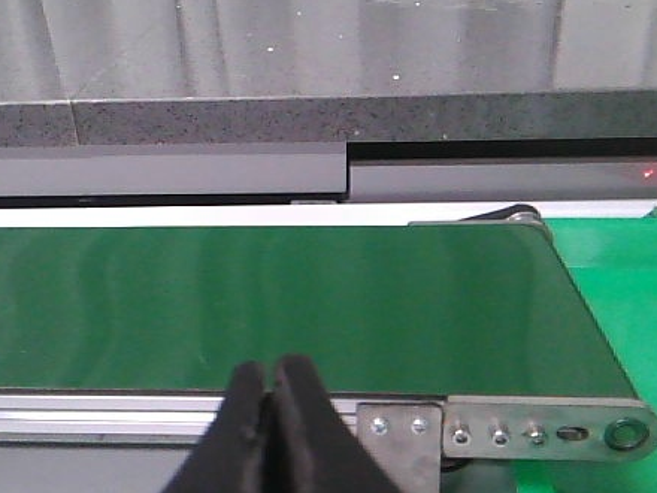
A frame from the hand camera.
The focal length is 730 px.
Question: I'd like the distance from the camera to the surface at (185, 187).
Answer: 61.8 centimeters

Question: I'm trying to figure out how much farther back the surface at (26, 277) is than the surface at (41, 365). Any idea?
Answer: 6.7 centimeters

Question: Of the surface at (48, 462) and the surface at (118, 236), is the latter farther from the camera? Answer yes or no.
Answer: yes

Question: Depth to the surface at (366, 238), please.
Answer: 41.4 centimeters

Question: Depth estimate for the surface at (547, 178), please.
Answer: 61.9 centimeters

